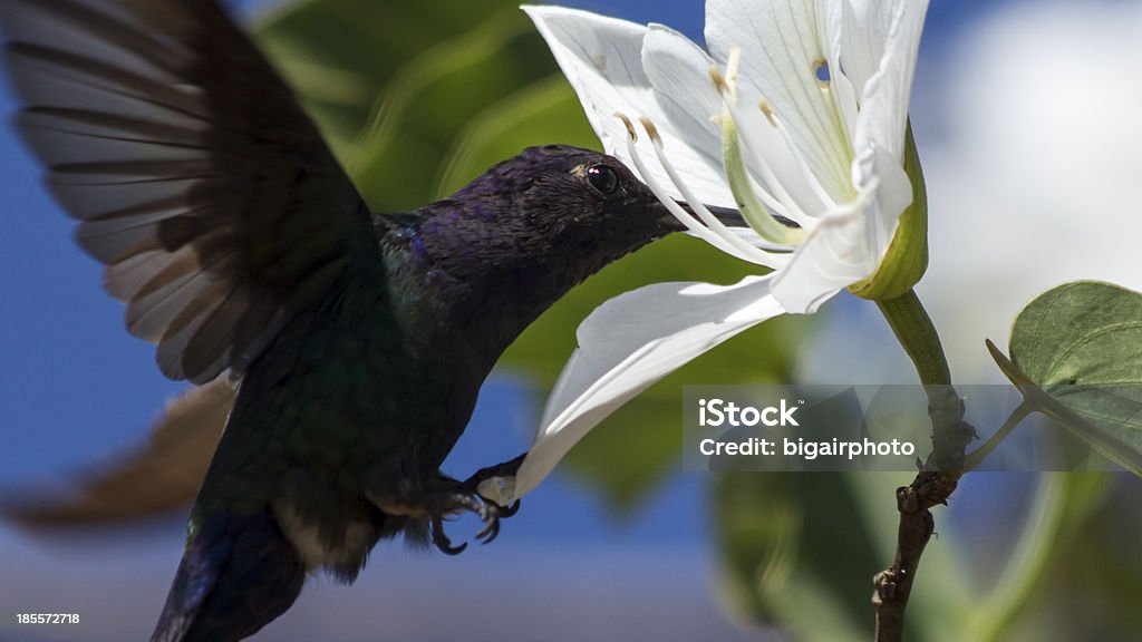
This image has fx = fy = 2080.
In this image, the depth of the white petal @ (636, 357) is roughly 20.6 cm.
Relative to the camera, the flower stamen @ (675, 205) sits at a depth of 21.8 cm.
